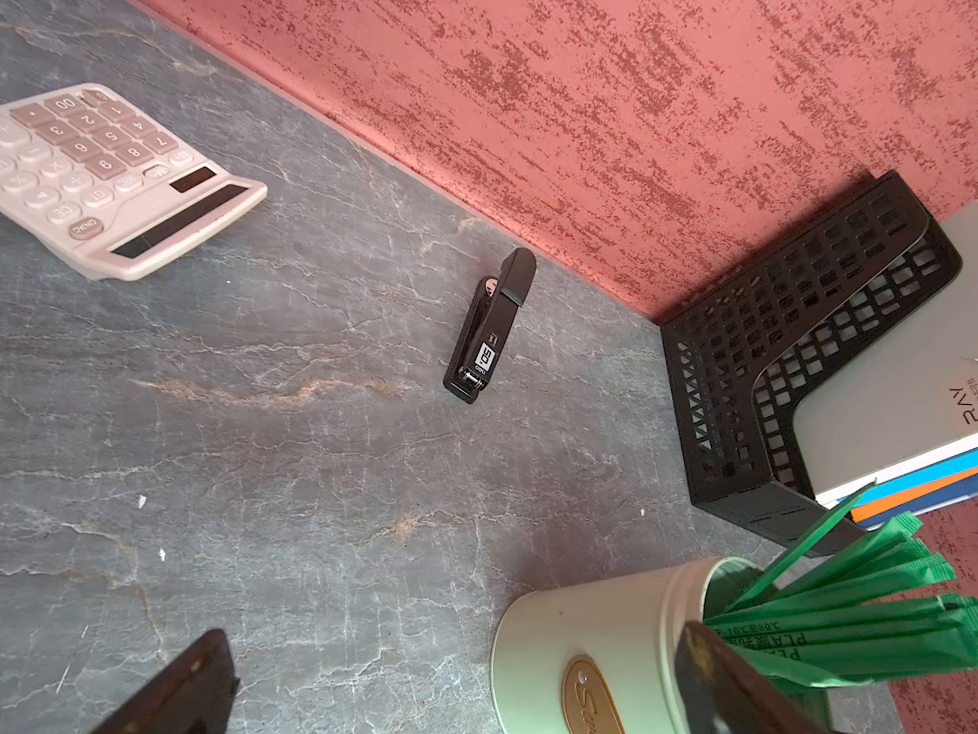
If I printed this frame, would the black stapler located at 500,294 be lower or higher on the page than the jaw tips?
The black stapler located at 500,294 is higher in the frame.
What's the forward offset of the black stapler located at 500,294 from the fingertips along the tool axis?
About 13.1in along the axis.
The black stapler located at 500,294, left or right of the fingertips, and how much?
It's 1.7in right.
